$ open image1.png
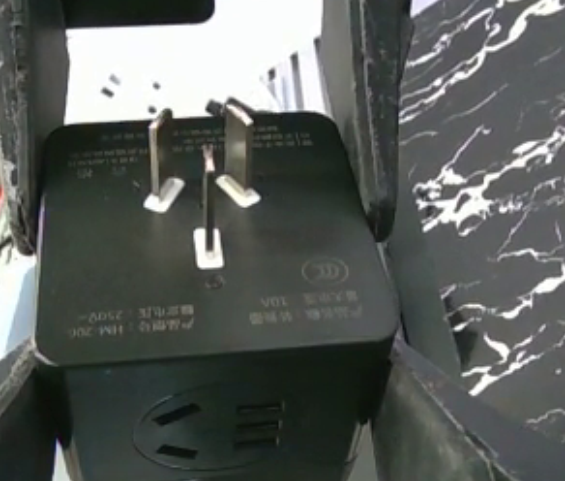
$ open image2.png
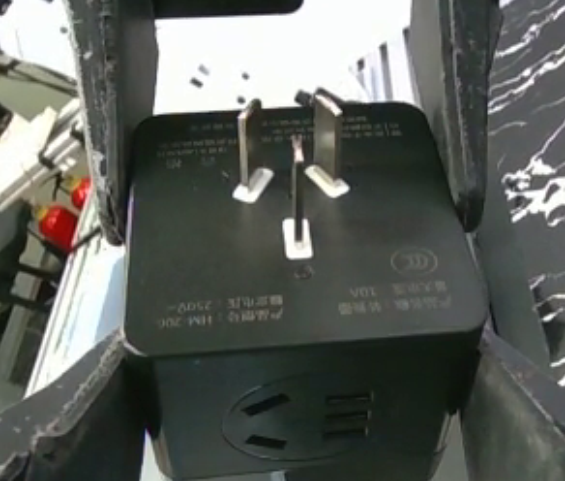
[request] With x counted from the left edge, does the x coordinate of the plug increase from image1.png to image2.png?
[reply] yes
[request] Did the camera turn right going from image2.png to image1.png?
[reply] yes
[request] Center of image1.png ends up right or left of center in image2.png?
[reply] right
